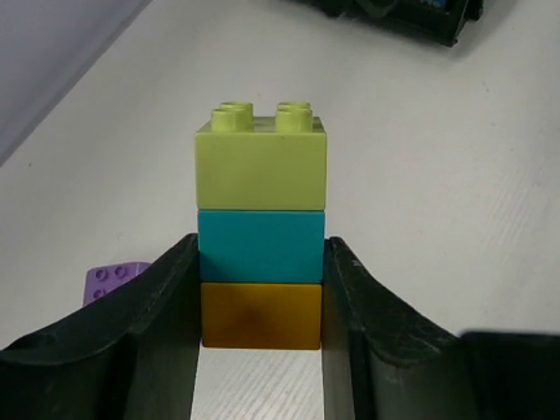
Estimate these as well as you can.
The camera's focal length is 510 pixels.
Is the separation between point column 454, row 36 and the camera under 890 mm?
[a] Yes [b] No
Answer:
[a]
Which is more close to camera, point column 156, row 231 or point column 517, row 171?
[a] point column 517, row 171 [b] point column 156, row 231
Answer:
[a]
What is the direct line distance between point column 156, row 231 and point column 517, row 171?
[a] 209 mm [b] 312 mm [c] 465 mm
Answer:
[b]
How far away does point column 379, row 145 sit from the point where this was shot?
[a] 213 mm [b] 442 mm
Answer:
[b]
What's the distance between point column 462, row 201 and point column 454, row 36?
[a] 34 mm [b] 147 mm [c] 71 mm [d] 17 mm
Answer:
[b]
